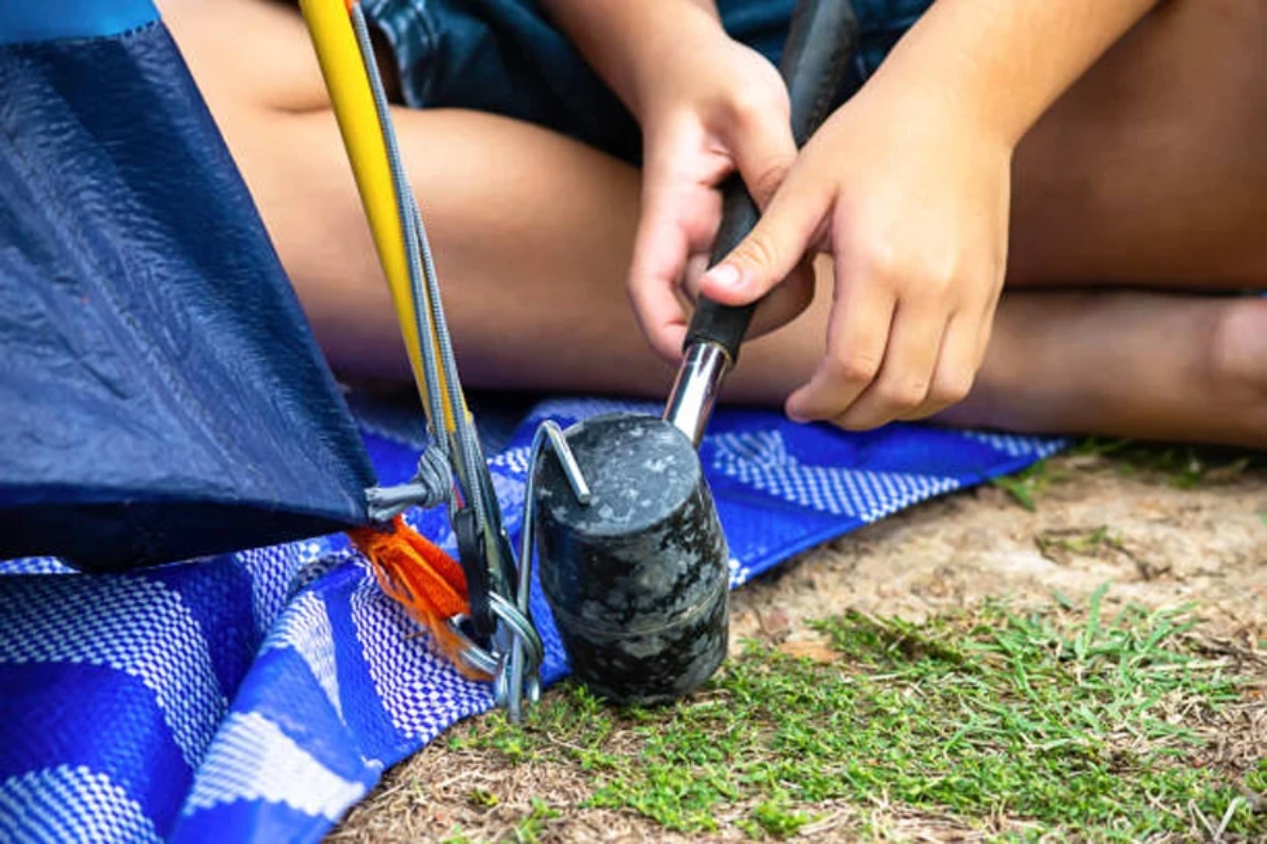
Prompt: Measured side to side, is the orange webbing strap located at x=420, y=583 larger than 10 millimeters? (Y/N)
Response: Y

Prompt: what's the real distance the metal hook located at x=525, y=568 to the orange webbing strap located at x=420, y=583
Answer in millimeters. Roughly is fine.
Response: Approximately 43 millimeters.

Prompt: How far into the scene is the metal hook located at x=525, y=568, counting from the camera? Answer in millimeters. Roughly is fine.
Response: Around 691 millimeters.

